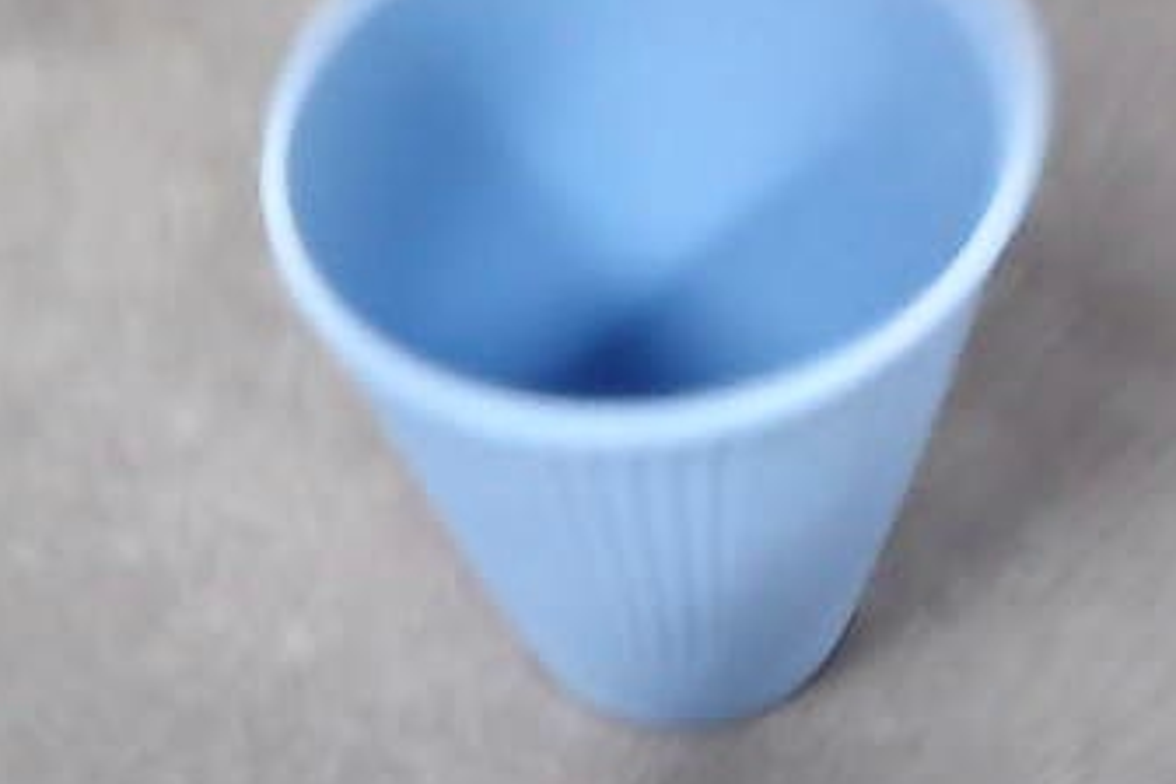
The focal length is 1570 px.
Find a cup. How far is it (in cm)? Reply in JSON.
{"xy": [656, 257], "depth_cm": 22.6}
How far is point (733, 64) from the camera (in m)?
0.196
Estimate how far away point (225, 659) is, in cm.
27.2
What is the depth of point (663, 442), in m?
0.153
